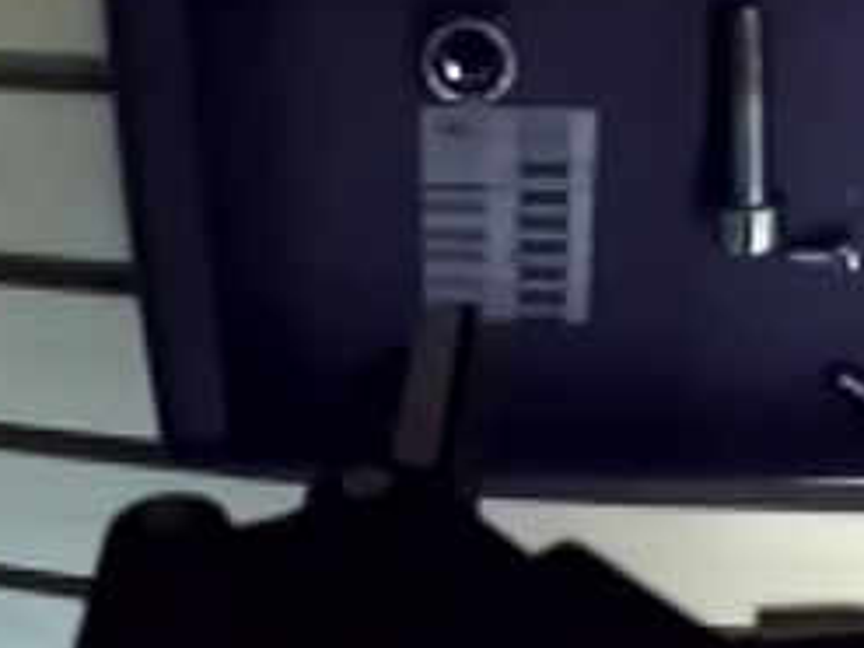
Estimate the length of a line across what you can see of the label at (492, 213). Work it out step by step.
Actual size ≈ 3.6 cm
Opposite edges: (421, 213), (592, 213)
Size in pixels = 592 - 421 = 171 px
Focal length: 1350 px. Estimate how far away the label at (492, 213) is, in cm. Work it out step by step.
Depth = focal length × actual size / size in pixels = 1350 × 3.6 / 171 = 28.4 cm
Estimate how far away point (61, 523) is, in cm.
32.9
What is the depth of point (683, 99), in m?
0.273
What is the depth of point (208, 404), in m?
0.276
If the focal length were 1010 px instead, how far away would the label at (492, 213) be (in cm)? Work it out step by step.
Depth = focal length × actual size / size in pixels = 1010 × 3.6 / 171 = 21.3 cm
